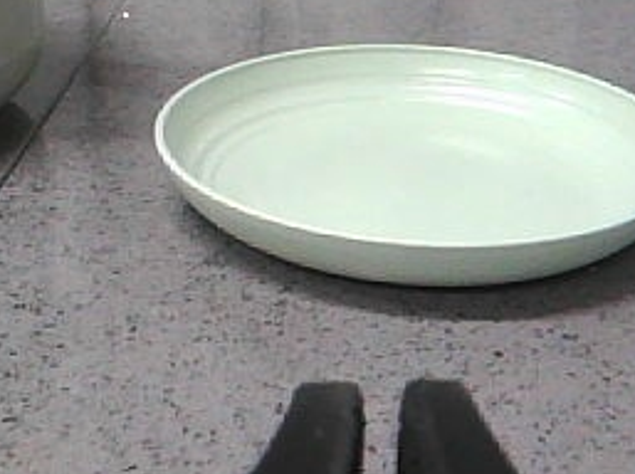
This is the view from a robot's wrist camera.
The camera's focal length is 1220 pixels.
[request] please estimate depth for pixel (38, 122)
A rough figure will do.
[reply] Somewhere near 53 cm.
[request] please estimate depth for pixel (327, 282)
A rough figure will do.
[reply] Somewhere near 40 cm.
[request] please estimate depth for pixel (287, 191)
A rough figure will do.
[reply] Somewhere near 45 cm.
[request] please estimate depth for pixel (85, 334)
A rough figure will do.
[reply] Somewhere near 37 cm.
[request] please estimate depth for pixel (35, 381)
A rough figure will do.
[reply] Somewhere near 35 cm.
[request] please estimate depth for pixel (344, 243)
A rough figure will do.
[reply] Somewhere near 37 cm.
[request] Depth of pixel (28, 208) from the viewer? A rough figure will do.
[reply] Close to 45 cm.
